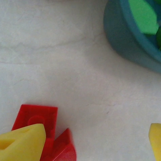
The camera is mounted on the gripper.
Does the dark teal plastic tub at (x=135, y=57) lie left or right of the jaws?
right
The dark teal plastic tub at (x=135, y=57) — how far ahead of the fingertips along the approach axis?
43 mm
